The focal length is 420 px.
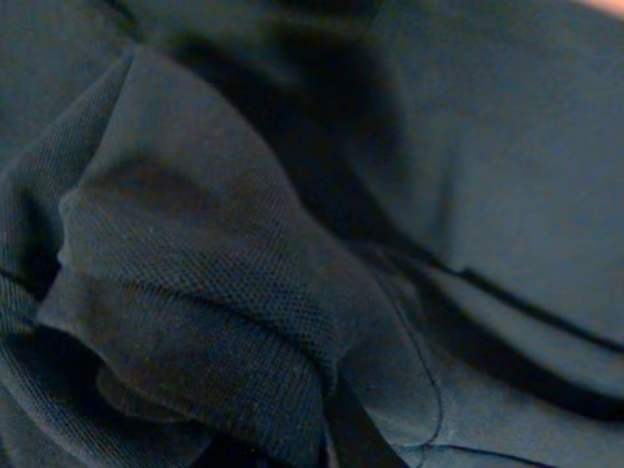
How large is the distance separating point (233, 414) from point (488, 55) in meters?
0.216

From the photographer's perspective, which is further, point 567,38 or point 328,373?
point 567,38

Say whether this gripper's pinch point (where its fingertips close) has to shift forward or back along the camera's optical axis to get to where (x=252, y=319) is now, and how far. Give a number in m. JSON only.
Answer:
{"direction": "back", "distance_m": 0.017}

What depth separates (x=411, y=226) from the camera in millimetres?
207

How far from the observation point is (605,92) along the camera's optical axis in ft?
0.768

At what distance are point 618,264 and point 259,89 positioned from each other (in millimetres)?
214

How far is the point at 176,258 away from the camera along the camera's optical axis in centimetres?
7.7

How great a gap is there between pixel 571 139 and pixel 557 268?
6.9 centimetres

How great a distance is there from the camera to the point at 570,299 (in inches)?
9.10

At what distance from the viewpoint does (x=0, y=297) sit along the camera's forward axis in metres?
0.095

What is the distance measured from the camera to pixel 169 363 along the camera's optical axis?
2.94 inches

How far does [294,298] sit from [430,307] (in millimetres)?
145

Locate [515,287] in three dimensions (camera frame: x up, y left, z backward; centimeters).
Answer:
(-2.8, -10.4, -22.2)

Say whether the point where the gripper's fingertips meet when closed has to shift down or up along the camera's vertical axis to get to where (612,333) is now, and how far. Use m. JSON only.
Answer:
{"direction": "down", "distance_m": 0.020}

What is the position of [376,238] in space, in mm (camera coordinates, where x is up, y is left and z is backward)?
(-2, -30, -204)

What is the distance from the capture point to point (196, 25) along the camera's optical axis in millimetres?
181

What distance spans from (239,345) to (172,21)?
15.9 centimetres

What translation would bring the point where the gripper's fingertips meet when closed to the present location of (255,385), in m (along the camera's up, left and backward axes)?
(0.007, 0.004, 0.022)

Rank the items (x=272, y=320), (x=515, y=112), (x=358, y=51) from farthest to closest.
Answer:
(x=515, y=112), (x=358, y=51), (x=272, y=320)

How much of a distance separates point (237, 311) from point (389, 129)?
5.89 inches

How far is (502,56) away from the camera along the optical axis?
21.9 cm

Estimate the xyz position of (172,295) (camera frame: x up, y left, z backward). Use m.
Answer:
(-0.011, 0.026, -0.077)

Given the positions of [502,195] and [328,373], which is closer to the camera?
[328,373]

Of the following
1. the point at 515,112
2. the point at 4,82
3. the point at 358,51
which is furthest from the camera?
the point at 515,112

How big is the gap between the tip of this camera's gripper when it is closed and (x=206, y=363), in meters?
0.027

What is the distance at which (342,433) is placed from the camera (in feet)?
0.210

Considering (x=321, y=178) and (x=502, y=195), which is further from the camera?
(x=502, y=195)
